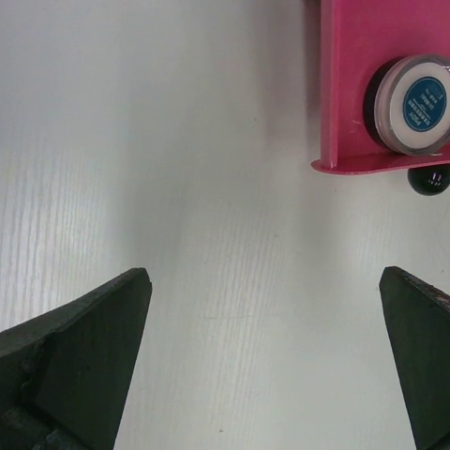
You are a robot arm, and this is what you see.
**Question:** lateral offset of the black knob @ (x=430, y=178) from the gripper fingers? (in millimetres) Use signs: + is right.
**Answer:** 114

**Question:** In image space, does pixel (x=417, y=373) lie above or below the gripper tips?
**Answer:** below

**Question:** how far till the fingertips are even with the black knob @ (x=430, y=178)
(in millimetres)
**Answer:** 121

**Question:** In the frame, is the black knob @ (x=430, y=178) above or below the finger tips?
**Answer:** above

